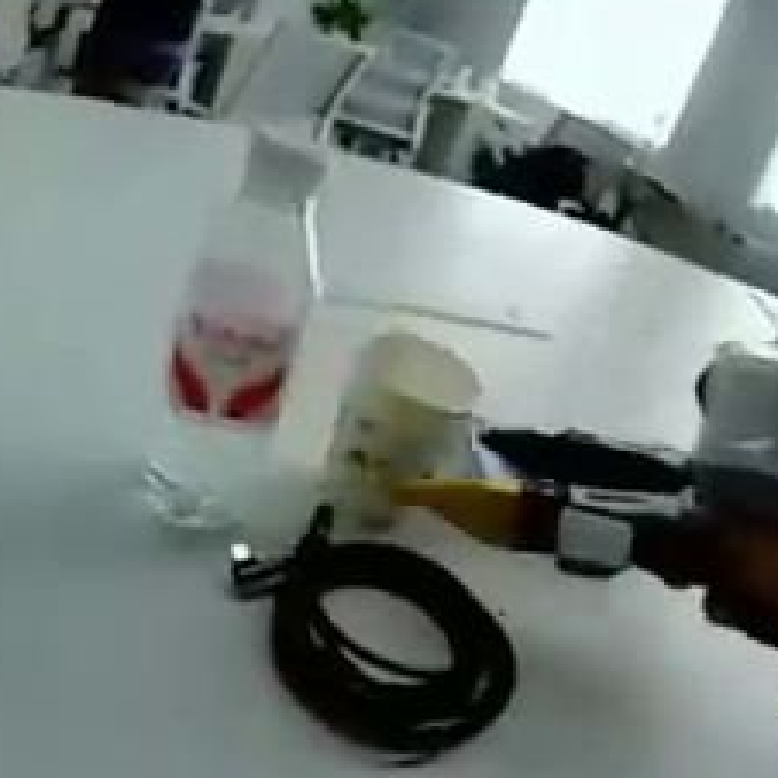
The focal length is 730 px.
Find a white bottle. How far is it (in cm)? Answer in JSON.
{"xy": [253, 284], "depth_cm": 27.3}
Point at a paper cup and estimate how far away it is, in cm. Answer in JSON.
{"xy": [411, 394], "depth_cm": 36.4}
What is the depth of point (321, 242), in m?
0.723
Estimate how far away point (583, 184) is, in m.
2.723
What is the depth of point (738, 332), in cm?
108.7
